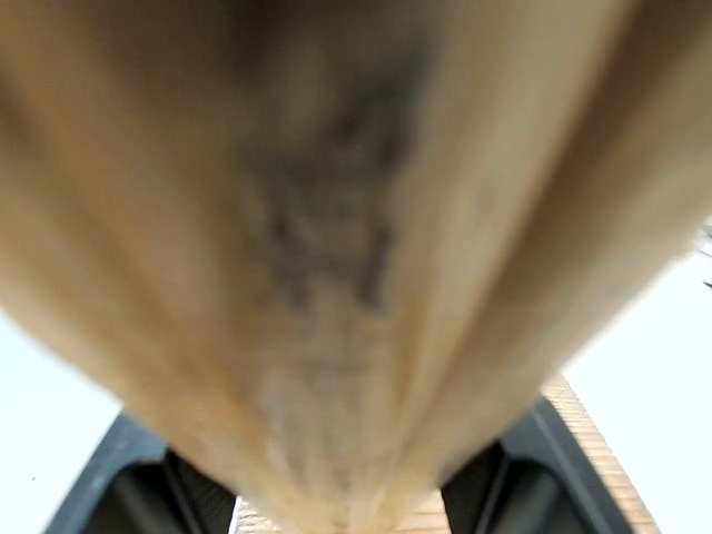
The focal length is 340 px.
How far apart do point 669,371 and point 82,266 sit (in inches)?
17.94

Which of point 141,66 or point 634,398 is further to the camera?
point 634,398

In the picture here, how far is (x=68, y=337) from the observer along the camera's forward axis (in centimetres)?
4.9

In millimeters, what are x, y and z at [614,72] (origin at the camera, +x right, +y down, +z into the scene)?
(29, -23, 36)

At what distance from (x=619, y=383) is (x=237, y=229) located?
379mm

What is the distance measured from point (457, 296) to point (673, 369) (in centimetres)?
42.1

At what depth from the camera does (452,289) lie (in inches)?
1.91

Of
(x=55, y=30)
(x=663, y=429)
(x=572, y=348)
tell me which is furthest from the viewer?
(x=663, y=429)

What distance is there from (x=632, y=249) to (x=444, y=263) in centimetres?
2.8

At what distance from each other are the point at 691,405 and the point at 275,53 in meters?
0.426

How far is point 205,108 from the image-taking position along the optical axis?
3.5cm

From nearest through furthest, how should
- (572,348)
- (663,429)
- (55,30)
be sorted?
(55,30), (572,348), (663,429)

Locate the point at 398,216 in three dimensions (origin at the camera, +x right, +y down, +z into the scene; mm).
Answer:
(6, -8, 40)

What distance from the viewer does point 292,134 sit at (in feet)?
0.117

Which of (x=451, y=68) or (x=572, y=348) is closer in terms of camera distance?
(x=451, y=68)

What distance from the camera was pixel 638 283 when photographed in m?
0.057

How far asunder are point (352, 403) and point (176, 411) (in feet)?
0.097

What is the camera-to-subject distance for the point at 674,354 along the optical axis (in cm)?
34.7

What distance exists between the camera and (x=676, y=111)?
0.038m

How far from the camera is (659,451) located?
0.831ft

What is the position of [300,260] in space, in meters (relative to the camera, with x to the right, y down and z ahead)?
(-0.006, -0.003, 0.044)

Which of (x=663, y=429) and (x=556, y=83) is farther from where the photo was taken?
(x=663, y=429)

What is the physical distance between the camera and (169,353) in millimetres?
54
